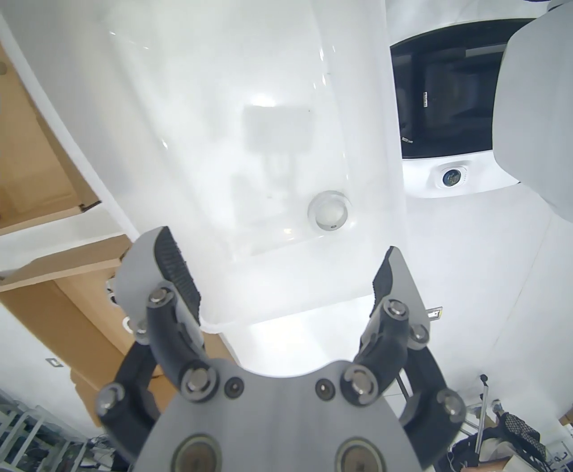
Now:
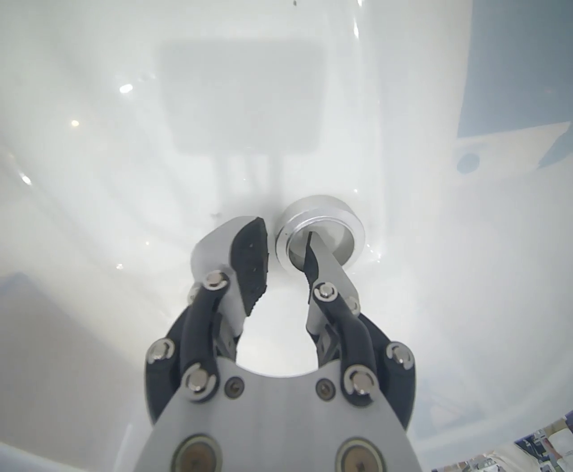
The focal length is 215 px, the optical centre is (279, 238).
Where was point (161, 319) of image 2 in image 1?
[231, 260]
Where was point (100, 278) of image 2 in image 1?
[205, 231]
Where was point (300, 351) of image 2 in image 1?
[312, 293]
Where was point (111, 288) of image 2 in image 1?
[209, 237]
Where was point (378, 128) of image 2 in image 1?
[350, 157]
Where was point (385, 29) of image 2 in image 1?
[351, 117]
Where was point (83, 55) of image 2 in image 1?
[228, 124]
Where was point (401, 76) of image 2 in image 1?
[359, 135]
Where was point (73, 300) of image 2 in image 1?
[184, 245]
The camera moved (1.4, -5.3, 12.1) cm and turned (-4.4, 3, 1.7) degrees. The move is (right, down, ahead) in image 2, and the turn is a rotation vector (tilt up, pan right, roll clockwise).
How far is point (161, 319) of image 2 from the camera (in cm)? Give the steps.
In image 1: (231, 260)
Lens distortion: small
Corrected for the turn = (231, 260) rotated by (4.4, -3, -1.7) degrees = (220, 245)
Shift in y = 245 - 319 = -74 px
Pixels from centre = 245 - 238 = 7 px
Depth = (focal length * move down - pixels from centre * move ahead) / shift = (215 * (-5.3) - 7 * 12.1) / (-74) = (-1139.5 - 84.7) / (-74) = -1224.2 / (-74) = 16.5 cm
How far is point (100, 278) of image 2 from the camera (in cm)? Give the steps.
In image 1: (205, 231)
Lens distortion: too large to triangulate
Estimated depth ≈ 13.7 cm
